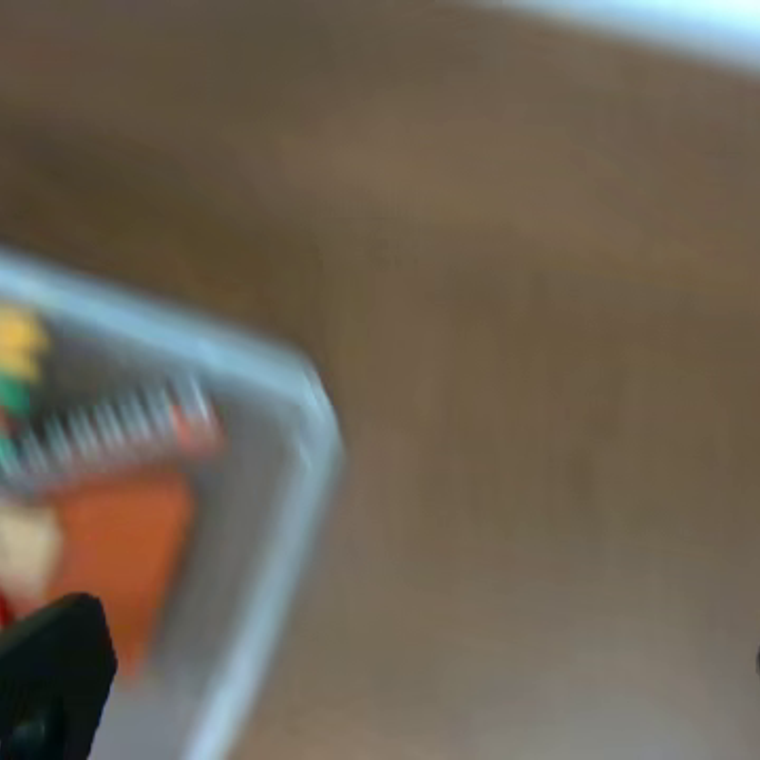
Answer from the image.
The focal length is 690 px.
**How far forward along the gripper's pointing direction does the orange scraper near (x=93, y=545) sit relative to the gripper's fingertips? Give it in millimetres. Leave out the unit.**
192

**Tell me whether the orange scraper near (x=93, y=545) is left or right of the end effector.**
left

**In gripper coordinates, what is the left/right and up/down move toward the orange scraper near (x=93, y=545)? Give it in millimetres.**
163 to the left, 139 down

